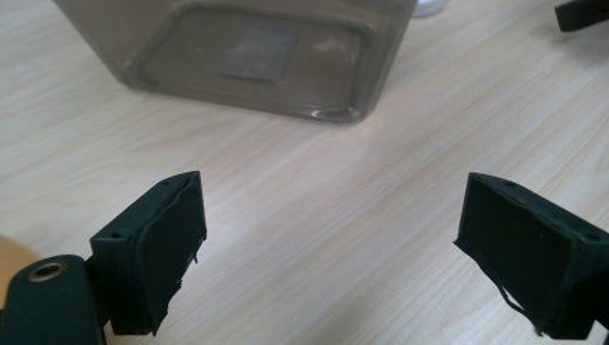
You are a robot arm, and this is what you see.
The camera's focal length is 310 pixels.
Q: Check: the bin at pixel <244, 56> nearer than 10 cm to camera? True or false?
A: false
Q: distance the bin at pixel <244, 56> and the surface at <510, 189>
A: 22 cm
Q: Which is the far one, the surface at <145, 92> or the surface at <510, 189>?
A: the surface at <145, 92>
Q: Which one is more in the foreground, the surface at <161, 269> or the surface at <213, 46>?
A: the surface at <161, 269>
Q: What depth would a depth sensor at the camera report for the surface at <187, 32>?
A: 27 cm
